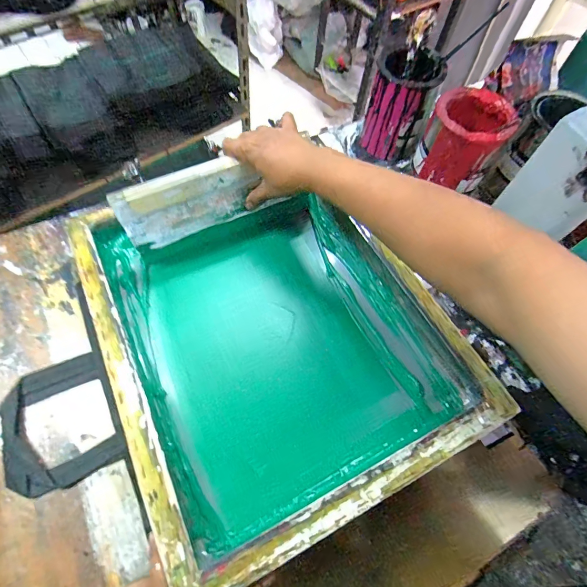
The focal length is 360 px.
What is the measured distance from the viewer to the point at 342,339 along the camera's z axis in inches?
18.75

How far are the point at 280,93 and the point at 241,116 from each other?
0.940 metres

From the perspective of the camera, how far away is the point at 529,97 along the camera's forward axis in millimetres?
520

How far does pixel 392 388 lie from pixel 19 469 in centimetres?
44.5

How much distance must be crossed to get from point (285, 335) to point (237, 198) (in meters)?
0.201

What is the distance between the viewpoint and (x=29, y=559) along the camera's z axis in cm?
37.5

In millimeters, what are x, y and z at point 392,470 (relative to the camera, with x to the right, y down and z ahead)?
(103, 184, 376)

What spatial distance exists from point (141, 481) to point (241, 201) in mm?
358

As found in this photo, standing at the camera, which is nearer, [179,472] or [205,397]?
[179,472]

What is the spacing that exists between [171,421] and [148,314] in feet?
0.488

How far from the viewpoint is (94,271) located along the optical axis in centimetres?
47.4

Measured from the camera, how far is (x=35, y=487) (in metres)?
0.405

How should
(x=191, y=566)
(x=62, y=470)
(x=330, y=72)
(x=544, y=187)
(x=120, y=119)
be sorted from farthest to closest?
(x=330, y=72) > (x=120, y=119) > (x=544, y=187) > (x=62, y=470) > (x=191, y=566)

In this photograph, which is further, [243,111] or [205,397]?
[243,111]

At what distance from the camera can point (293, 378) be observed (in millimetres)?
456

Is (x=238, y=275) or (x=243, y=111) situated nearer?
(x=238, y=275)

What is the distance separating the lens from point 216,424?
430mm

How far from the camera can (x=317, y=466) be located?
0.412 meters

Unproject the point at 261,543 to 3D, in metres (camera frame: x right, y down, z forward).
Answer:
(-0.030, 0.237, 0.342)

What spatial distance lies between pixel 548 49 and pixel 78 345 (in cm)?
78.0

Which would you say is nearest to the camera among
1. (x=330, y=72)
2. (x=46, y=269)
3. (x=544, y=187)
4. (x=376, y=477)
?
(x=376, y=477)

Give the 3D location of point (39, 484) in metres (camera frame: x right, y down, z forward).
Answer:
(-0.286, 0.216, 0.407)

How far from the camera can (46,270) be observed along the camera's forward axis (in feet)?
1.747
